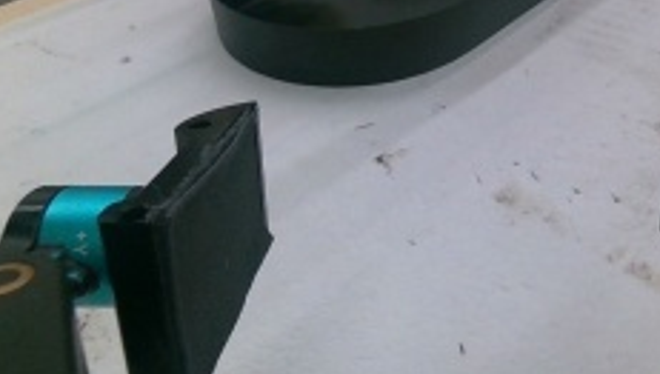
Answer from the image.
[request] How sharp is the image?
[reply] Somewhat blurry and grainy
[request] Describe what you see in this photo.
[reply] A black gripper part with a shiny teal cylinder beside it reaches in from the left over a white surface. Part of a black object with a rounded end and a raised side is visible at the top. The surface has scattered dark specks and some brownish smudges.
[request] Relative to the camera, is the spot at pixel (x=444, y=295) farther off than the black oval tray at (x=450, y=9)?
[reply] No.
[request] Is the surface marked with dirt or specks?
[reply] Yes, there are dark specks and brownish smudges on it.
